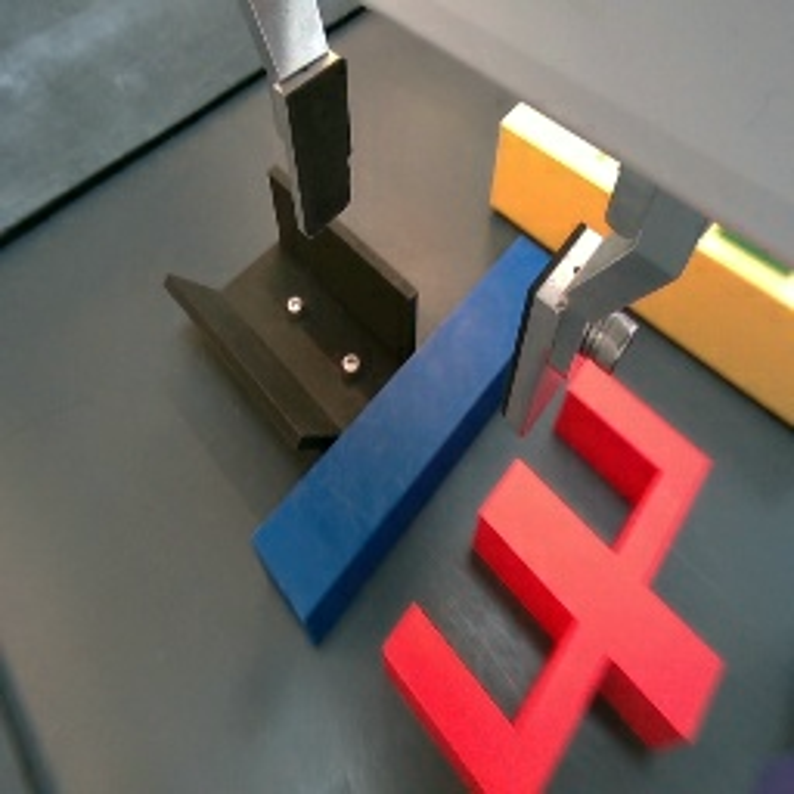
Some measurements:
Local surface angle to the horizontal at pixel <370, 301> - 89 deg
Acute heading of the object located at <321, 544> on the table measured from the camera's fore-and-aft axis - 44 deg
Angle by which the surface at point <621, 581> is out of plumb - 90 deg
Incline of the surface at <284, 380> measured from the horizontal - 51 deg
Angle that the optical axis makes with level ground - 56 deg
